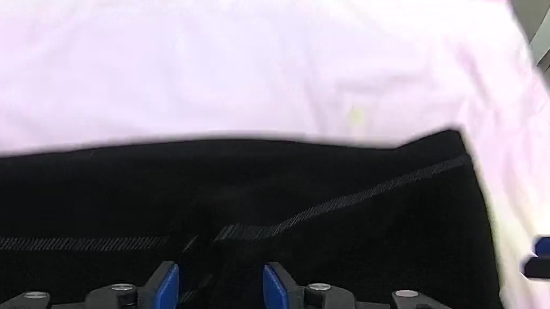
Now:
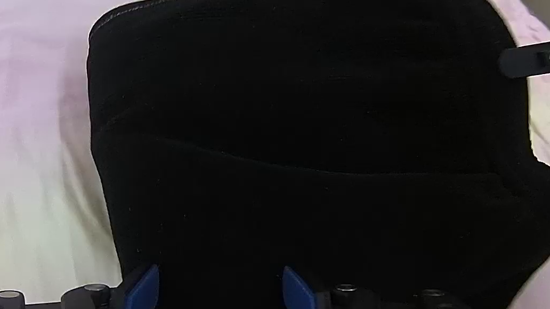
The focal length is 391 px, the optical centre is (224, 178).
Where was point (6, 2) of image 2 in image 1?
out of view
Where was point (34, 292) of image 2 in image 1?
out of view
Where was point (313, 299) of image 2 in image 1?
on the gripper
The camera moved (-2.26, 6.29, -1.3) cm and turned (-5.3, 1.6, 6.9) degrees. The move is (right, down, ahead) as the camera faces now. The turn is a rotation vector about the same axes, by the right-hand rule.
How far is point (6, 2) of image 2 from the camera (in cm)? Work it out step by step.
Match in image 1: out of view, so can't triangulate
Estimated depth: about 30.6 cm
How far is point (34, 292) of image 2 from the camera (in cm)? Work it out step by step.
Match in image 1: out of view, so can't triangulate
Estimated depth: about 19.8 cm
